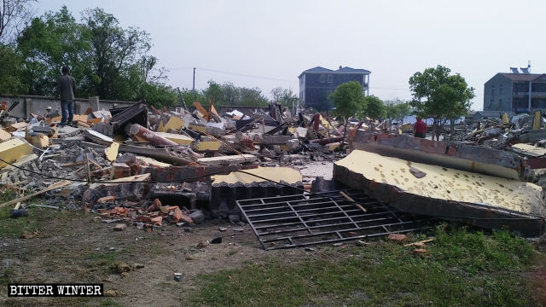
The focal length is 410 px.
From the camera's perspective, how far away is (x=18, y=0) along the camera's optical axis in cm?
2133

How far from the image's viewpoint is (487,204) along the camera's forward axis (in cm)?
568

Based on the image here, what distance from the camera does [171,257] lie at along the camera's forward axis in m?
4.71

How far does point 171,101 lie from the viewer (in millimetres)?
29266

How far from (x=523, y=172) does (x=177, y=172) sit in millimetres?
5730

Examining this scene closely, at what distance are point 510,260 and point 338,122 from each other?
22.6 metres

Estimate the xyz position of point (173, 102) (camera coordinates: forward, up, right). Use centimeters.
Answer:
(2961, 364, -713)

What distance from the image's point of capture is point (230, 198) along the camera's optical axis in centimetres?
657

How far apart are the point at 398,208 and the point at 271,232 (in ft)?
6.15

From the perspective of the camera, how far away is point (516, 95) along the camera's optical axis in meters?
50.5

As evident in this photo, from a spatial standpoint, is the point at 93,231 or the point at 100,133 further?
the point at 100,133

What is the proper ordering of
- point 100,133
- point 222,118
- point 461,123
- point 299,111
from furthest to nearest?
point 461,123, point 299,111, point 222,118, point 100,133

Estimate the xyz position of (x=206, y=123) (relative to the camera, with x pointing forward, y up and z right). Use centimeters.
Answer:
(1616, 119, -259)

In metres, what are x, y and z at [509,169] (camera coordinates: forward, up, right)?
(6.50, -0.25, 3.73)

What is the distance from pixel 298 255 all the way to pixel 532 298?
2.30 m

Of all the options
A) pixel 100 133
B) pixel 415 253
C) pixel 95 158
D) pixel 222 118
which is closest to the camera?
pixel 415 253

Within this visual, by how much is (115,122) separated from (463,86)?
1459cm

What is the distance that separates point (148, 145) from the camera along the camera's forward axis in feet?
34.8

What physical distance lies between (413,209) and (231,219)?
2.67 meters

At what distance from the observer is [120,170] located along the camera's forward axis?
8195 millimetres

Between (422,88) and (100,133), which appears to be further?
(422,88)

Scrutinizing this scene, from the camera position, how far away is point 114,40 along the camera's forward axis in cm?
2859

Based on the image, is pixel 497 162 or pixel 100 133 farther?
pixel 100 133
